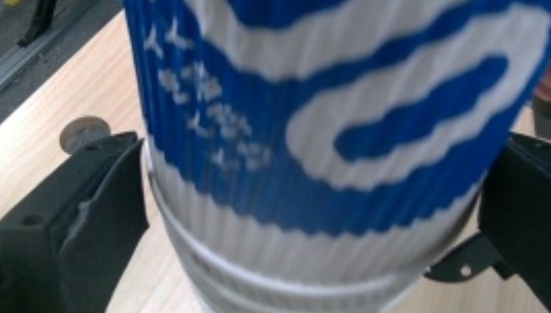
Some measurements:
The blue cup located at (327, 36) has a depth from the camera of 0.048 m.
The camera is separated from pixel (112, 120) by 0.465 m.
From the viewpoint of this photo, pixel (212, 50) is 0.051 m away.
